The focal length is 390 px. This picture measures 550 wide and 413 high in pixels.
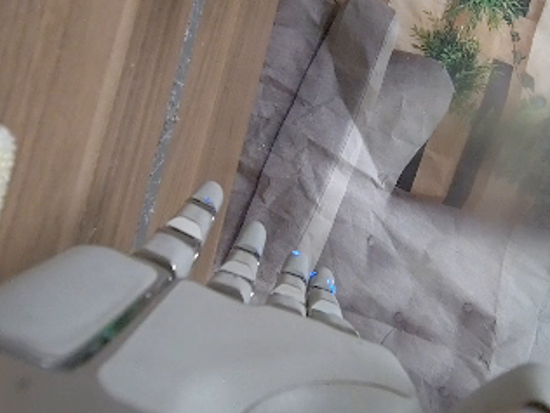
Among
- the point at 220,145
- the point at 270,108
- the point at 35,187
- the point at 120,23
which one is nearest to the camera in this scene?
the point at 35,187

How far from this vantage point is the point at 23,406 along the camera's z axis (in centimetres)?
5.2

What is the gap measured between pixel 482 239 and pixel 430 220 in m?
0.079

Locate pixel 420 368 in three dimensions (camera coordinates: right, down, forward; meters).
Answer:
(0.191, 0.195, 0.487)

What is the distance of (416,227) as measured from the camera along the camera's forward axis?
0.520 meters

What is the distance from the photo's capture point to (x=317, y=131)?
53.6 centimetres

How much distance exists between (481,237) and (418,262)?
0.099 metres

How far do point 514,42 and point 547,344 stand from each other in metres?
0.379

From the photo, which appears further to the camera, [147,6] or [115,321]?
[147,6]

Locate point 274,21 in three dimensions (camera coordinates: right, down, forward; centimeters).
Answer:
(0.2, -22.3, 51.5)

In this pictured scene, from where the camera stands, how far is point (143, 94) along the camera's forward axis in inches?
9.14

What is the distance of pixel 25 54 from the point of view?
0.479 ft

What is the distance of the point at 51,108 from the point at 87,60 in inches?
1.09

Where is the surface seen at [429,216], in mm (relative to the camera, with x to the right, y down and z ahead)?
(217, 14, 524)

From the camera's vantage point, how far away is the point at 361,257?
508mm

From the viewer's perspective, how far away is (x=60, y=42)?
6.31 inches

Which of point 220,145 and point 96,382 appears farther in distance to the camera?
point 220,145

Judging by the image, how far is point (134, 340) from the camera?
0.065m

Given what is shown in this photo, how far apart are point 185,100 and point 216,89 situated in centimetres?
6.7

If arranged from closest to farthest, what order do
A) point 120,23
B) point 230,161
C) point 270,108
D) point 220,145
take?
1. point 120,23
2. point 220,145
3. point 230,161
4. point 270,108

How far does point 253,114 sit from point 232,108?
0.361 ft

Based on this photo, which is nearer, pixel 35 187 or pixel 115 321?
pixel 115 321

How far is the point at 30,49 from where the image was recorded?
0.147 m
